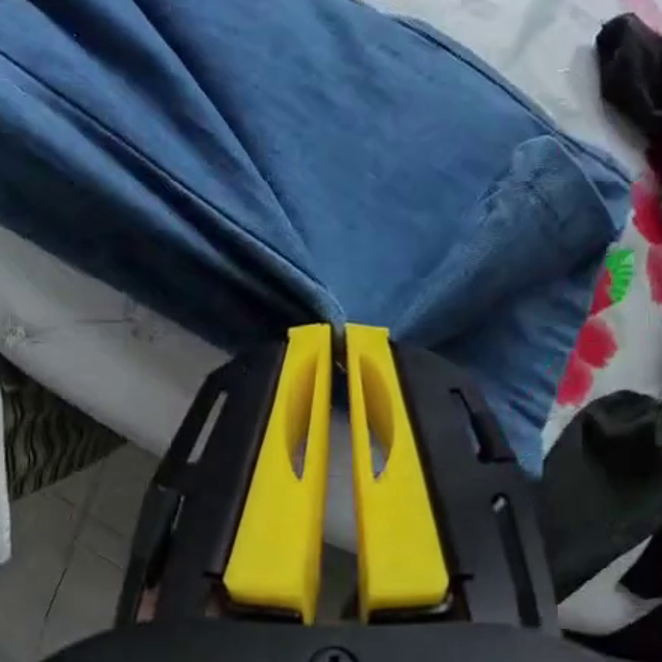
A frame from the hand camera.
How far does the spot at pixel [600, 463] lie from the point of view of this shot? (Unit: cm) 20.3 centimeters.
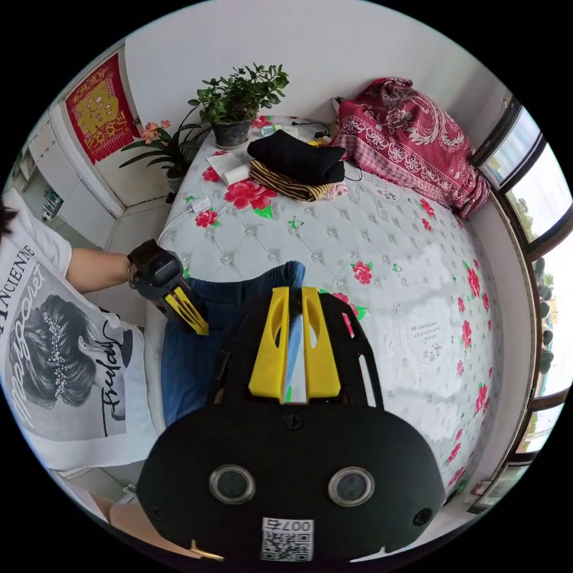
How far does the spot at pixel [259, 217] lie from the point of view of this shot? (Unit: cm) 41.3 centimeters.
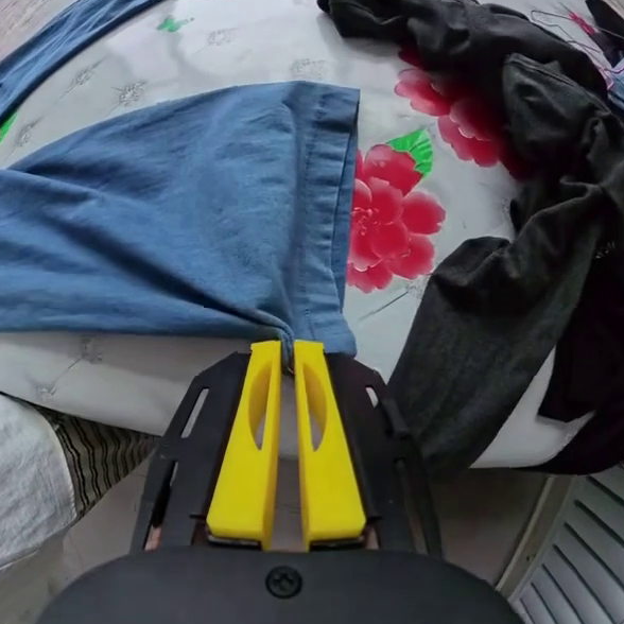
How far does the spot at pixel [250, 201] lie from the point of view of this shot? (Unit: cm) 17.0 centimeters.
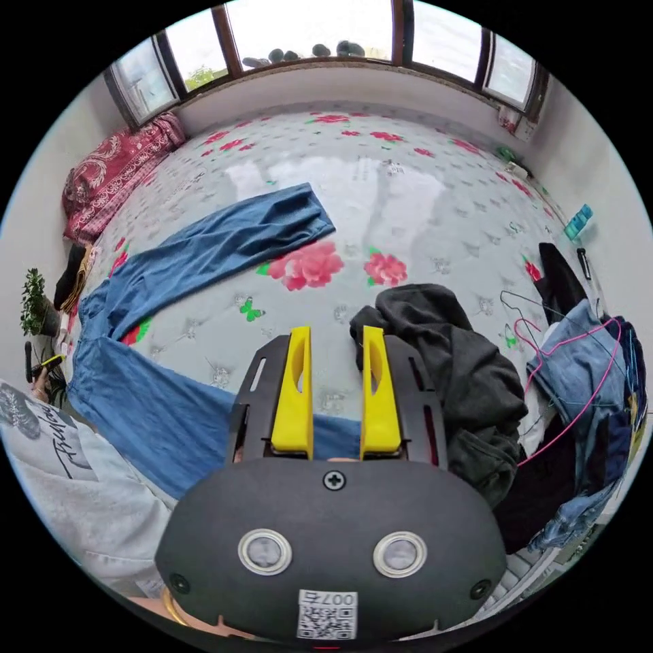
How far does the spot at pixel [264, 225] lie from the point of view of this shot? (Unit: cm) 29.1 centimeters.
